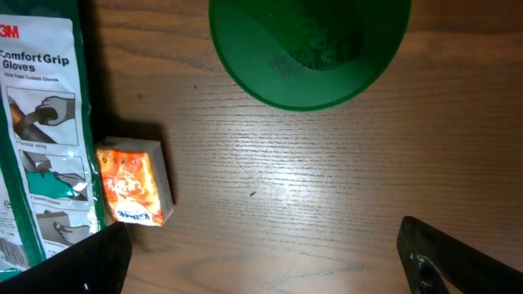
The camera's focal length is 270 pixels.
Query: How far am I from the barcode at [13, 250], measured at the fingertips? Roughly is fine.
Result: 29 centimetres
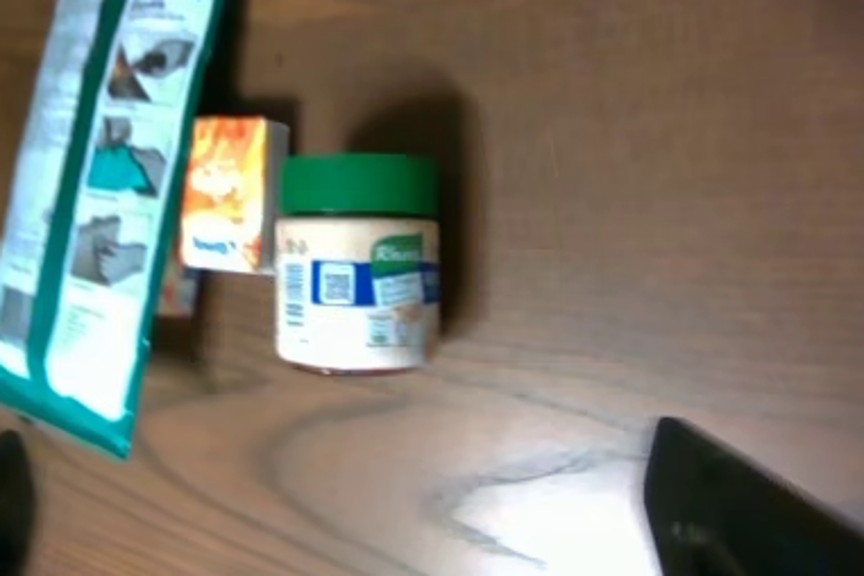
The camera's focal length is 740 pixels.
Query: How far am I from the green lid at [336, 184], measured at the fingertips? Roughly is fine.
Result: 19 centimetres
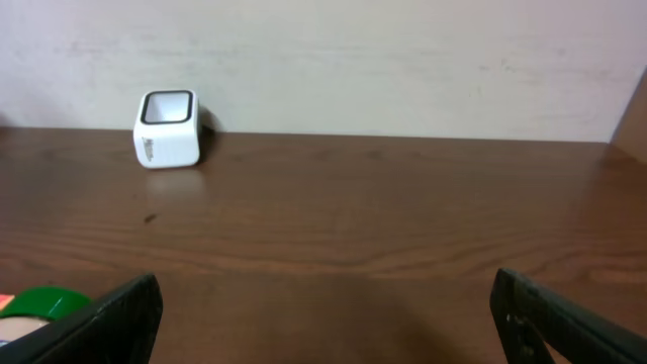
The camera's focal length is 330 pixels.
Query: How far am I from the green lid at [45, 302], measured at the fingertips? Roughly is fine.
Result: 21 centimetres
